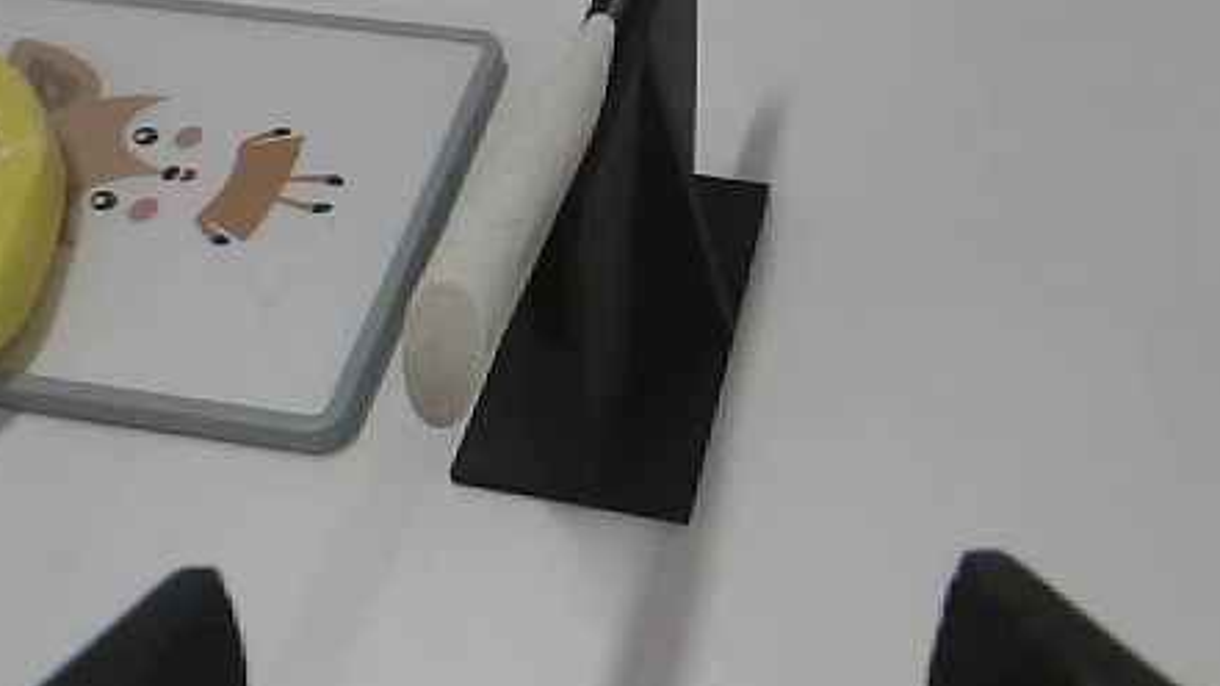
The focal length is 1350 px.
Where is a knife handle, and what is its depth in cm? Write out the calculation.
Pixel: (479, 266)
Edge pixels: (460, 194), (546, 233)
Apparent span = √((546 − 460)² + (233 − 194)²) = 94 px
Real span ≈ 2.1 cm
Depth = focal length × real span ÷ apparent span = 1350 × 2.1 ÷ 94 = 30.2 cm
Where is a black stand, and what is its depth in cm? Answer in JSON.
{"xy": [596, 405], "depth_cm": 39.3}
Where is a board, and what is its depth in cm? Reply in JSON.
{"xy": [264, 161], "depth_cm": 52.3}
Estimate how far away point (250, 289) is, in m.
0.48
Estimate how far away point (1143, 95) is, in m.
0.54
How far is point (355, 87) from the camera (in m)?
0.55
